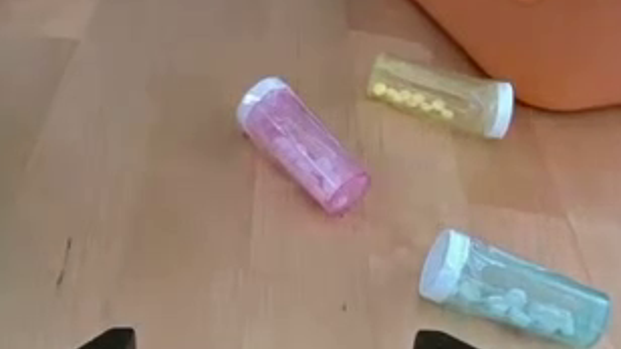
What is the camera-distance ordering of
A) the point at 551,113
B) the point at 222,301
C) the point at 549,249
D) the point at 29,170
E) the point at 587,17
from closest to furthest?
the point at 222,301, the point at 29,170, the point at 549,249, the point at 587,17, the point at 551,113

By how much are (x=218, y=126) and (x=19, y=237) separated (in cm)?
11.2

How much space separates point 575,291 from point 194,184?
15.6 centimetres

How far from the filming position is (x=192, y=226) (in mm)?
260

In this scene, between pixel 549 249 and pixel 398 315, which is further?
pixel 549 249

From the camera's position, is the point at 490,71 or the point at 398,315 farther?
the point at 490,71

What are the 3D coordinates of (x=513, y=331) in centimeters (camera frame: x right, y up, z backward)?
(7.7, -6.2, -26.1)

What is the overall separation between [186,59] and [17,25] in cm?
9.1

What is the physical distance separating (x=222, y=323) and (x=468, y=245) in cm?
9.7

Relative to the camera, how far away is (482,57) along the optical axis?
39.3 cm

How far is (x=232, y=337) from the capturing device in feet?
0.741

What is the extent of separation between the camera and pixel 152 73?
33.1 cm

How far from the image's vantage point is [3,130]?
0.275 meters

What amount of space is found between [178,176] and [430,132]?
5.40 inches

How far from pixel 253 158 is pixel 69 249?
0.318ft

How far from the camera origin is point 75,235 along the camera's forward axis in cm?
24.2

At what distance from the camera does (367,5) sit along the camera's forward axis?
1.435 ft

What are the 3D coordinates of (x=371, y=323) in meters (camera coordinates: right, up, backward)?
(0.022, -0.056, -0.247)

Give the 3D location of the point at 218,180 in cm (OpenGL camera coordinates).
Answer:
(-4.1, -0.3, -28.4)

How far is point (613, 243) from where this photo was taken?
317mm

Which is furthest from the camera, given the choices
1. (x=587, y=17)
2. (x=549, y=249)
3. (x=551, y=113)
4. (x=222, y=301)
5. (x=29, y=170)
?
(x=551, y=113)

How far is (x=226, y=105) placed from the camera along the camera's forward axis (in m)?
0.325

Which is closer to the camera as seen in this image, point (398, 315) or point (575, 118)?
point (398, 315)
